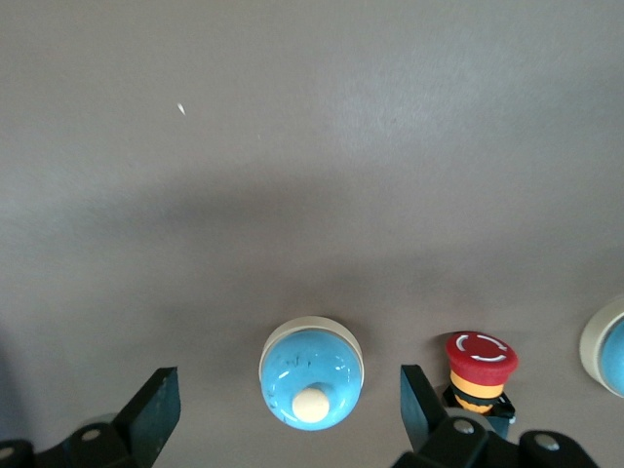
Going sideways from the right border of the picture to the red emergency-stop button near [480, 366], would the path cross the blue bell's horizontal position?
No.
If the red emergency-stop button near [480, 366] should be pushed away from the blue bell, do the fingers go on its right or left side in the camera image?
Left.
